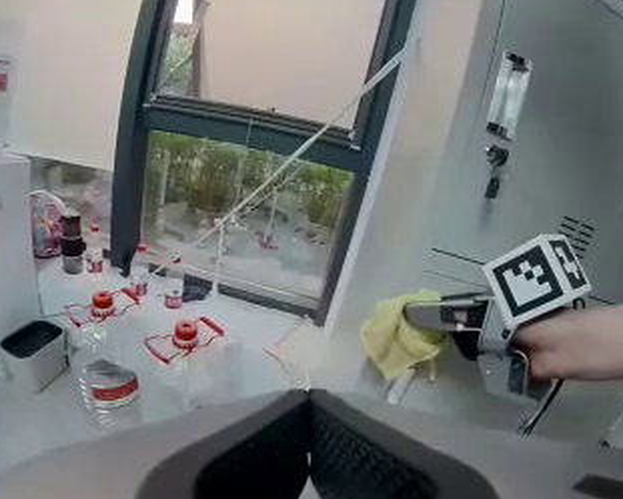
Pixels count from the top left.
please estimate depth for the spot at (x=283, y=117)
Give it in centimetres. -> around 100.1 centimetres
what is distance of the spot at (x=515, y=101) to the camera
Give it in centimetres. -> around 32.1 centimetres
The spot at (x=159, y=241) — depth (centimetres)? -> around 130.0 centimetres
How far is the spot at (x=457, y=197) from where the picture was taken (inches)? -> around 14.4 inches
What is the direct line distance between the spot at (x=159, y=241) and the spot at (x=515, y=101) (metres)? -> around 1.382 metres
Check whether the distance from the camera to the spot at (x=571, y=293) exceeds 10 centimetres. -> yes
